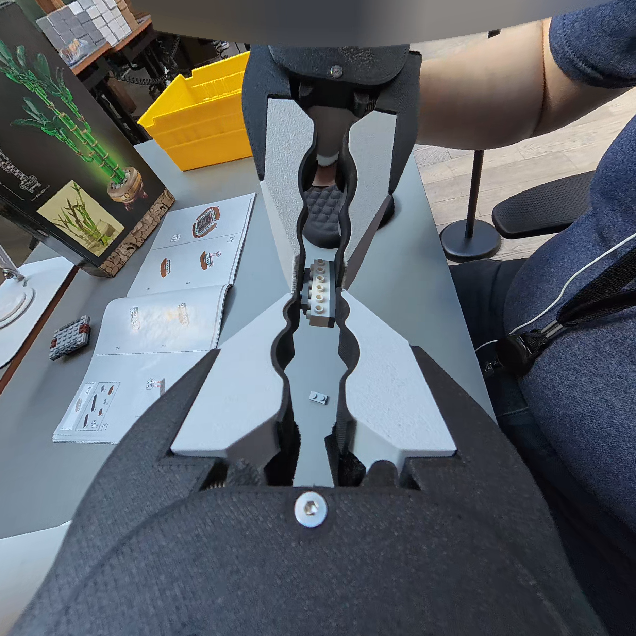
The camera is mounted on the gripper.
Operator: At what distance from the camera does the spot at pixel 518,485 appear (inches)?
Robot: The depth is 2.2 inches.
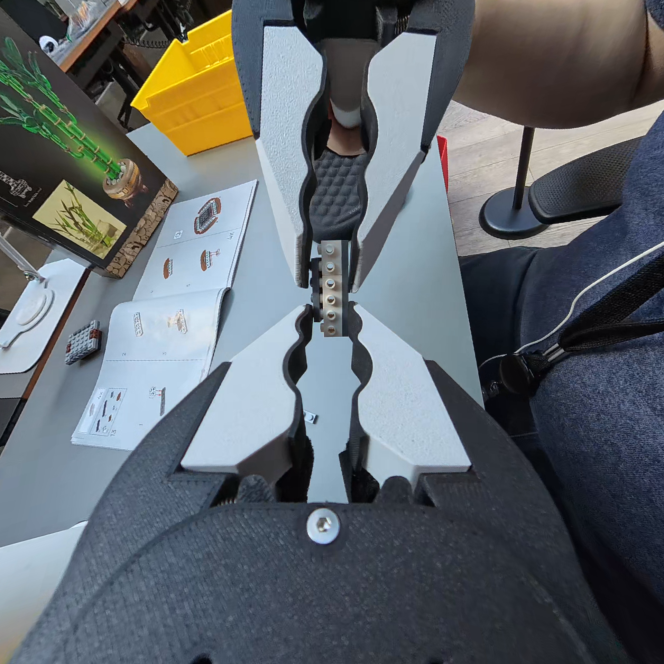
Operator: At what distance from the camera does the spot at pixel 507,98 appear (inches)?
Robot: The depth is 8.1 inches.
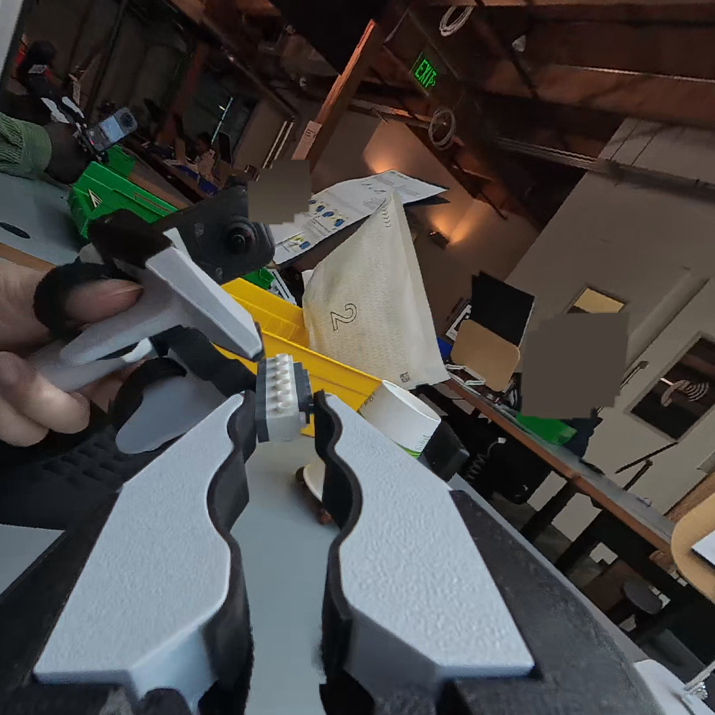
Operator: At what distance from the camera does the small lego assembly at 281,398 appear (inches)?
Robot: The depth is 5.5 inches.
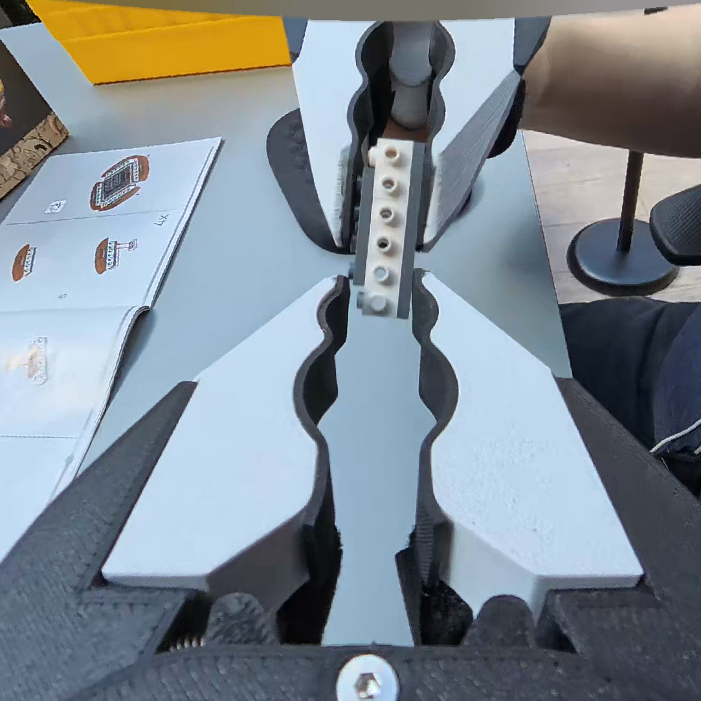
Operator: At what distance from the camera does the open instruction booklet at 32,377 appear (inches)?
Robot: The depth is 13.2 inches.
